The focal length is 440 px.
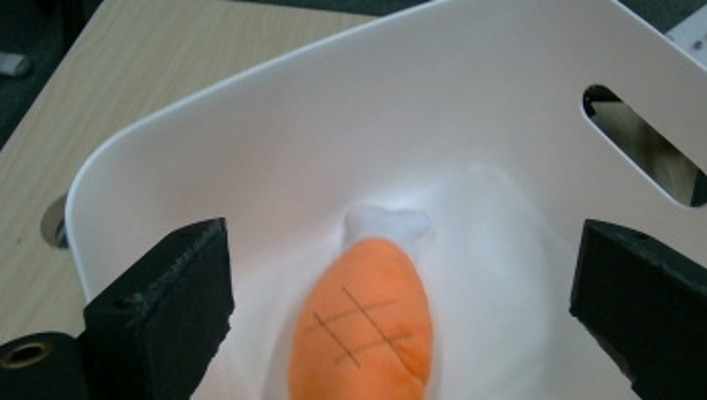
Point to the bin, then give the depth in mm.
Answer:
(500,63), 259 mm

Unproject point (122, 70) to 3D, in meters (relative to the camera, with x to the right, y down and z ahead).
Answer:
(-0.202, -0.113, 0.393)

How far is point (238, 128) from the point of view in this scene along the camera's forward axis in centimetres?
19.9

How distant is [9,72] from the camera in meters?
1.276

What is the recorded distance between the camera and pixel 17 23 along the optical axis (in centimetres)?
140.3

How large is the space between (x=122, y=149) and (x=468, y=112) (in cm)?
20.4

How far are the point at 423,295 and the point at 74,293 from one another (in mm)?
226

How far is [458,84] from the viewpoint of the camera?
10.38 inches

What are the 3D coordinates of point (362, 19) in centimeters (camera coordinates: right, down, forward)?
(0.9, -17.1, 42.4)

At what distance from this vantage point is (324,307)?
232 mm

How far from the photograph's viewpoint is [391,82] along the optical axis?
9.29 inches

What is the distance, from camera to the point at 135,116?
36.7cm

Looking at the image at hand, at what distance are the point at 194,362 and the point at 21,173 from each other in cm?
34.5

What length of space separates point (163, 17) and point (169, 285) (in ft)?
1.408

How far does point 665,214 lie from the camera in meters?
0.228

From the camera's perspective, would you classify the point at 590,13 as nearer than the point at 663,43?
No

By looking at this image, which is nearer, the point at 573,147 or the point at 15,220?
the point at 573,147

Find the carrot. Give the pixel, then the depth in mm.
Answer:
[364, 354], 210 mm

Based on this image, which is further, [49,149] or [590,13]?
[49,149]

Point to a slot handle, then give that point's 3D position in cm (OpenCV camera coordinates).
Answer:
(645,145), at (21.3, -4.0, 31.6)
